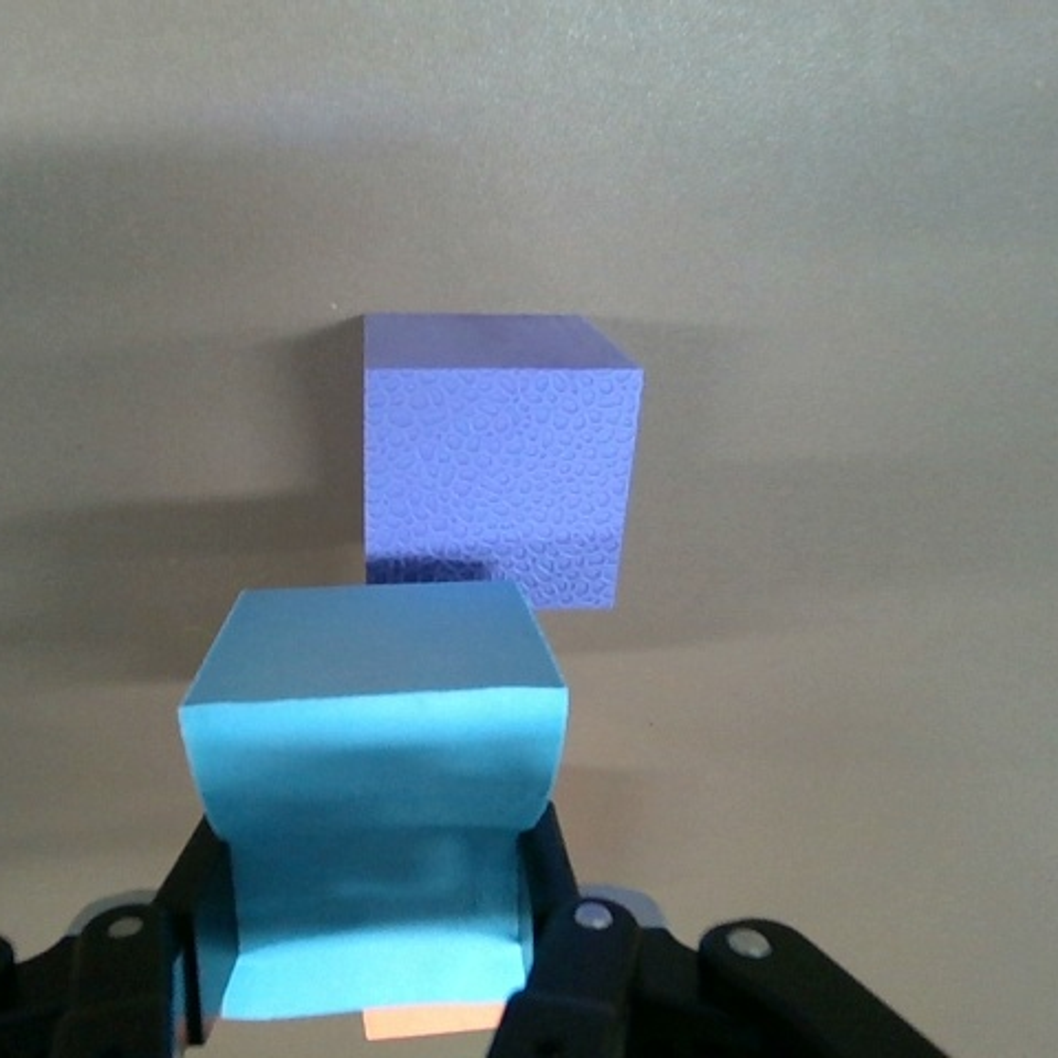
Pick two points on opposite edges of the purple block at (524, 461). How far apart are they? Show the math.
Physical size: about 6.0 cm
Opposite edges: (362, 459), (633, 464)
Size in the image = sqrt((633 - 362)^2 + (464 - 459)^2) = 271 px
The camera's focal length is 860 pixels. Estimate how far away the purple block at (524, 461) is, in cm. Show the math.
Depth = focal length * physical size / size in the image = 860 * 6.0 / 271 = 19.0 cm
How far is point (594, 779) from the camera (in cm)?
31.7
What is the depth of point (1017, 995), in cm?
38.9
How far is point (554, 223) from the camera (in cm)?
22.9
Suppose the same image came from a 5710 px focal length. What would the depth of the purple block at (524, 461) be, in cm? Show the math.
Depth = focal length * physical size / size in the image = 5710 * 6.0 / 271 = 126.4 cm
